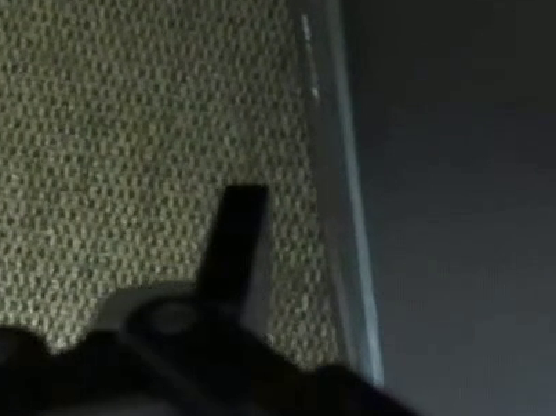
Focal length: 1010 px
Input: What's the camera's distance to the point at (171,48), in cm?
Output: 27 cm
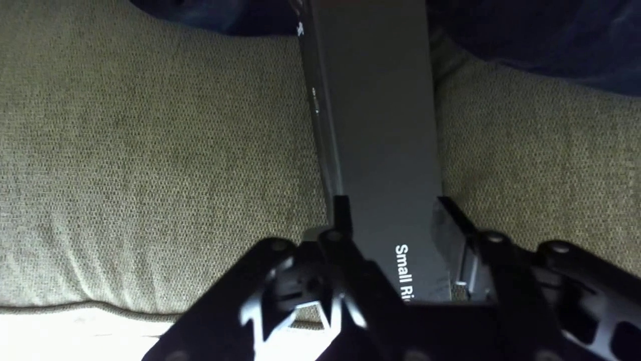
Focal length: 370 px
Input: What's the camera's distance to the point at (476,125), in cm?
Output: 34 cm
